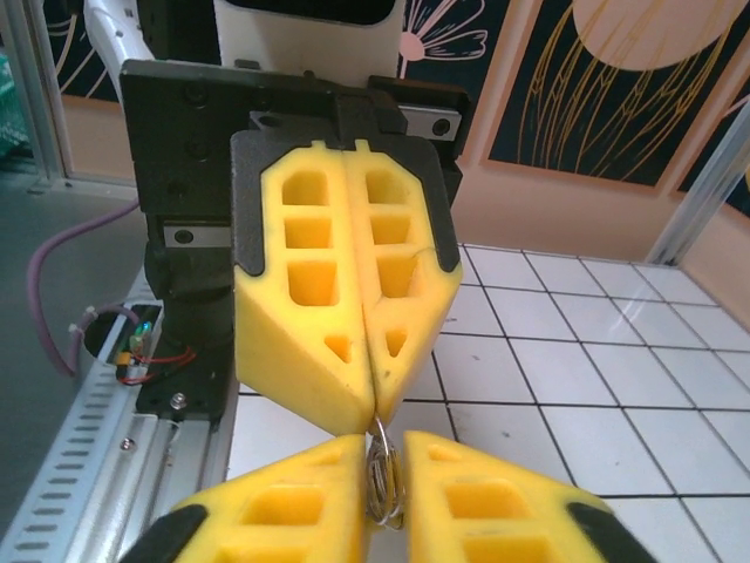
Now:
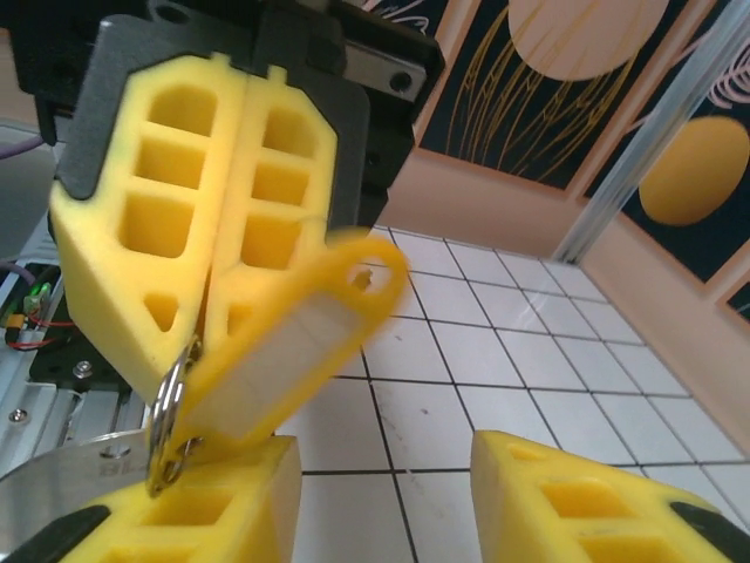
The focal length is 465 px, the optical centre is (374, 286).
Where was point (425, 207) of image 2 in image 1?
[500, 218]
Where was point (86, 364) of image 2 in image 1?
[180, 396]
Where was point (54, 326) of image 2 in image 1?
[154, 362]
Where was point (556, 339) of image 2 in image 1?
[654, 351]
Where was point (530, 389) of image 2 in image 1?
[624, 408]
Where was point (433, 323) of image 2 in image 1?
[512, 340]
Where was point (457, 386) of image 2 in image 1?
[541, 407]
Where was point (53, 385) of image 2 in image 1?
[154, 416]
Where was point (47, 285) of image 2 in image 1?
[148, 324]
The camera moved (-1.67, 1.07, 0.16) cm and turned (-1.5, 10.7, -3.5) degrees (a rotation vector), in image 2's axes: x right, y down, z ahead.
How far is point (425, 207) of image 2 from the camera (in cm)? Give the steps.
Match in image 1: (500, 218)
Lens distortion: small
Without the rotation = (500, 218) rotated by (1.5, -10.7, 3.5) degrees = (415, 213)
Parallax in x = 415 - 425 = -10 px
Pixels from centre = 415 - 374 = 41 px
Depth = (focal length * move right - pixels from centre * move ahead) / parallax = (465 * (-1.67) - 41 * 0.16) / (-10) = (-776.55 - 6.56) / (-10) = -783.11 / (-10) = 78.3 cm
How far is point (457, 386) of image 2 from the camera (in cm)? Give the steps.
Match in image 1: (541, 407)
Lens distortion: small
Without the rotation = (541, 407) rotated by (1.5, -10.7, 3.5) degrees = (441, 396)
Parallax in x = 441 - 457 = -16 px
Pixels from centre = 441 - 374 = 67 px
Depth = (focal length * move right - pixels from centre * move ahead) / parallax = (465 * (-1.67) - 67 * 0.16) / (-16) = (-776.55 - 10.72) / (-16) = -787.27 / (-16) = 49.2 cm
